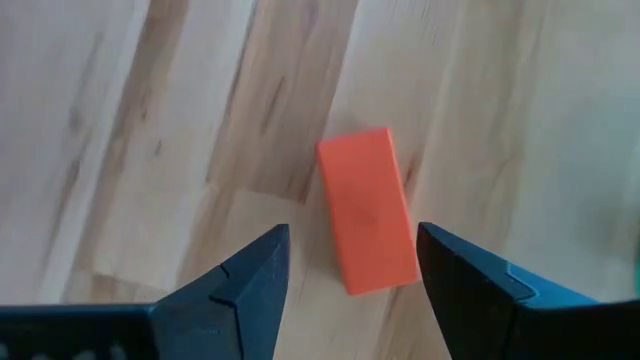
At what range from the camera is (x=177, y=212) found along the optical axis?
0.456 ft

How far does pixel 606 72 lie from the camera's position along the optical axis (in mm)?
149

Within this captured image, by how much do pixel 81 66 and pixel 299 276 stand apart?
0.433ft

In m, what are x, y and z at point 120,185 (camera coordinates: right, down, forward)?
(-0.088, 0.002, 0.139)

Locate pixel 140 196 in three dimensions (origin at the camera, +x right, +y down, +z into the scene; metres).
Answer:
(-0.080, 0.007, 0.139)

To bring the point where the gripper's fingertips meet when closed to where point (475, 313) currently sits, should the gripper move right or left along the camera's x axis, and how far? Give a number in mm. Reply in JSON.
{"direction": "right", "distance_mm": 23}

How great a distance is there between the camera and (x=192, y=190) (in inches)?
5.48

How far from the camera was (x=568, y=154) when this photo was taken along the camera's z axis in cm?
14.5

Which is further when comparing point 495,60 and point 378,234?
point 495,60

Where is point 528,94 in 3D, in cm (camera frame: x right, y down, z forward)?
(9.2, -3.9, 14.6)

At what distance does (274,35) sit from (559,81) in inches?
5.17

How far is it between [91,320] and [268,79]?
123 millimetres

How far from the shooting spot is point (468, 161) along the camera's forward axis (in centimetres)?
14.3

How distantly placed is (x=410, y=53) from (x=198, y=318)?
0.451 feet

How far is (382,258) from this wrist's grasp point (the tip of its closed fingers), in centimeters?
2.2

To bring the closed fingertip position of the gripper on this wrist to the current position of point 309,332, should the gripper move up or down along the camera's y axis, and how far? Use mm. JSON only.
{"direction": "down", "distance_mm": 46}

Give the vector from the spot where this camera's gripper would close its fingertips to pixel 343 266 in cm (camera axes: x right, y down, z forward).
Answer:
(-0.4, 1.4, 1.5)

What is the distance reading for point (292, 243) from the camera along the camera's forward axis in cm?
13.9

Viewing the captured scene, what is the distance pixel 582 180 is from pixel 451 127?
6.4 cm

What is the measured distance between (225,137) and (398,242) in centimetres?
8.5

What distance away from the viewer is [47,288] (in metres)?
0.138

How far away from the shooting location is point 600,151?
14.6 cm

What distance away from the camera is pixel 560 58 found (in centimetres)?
14.8
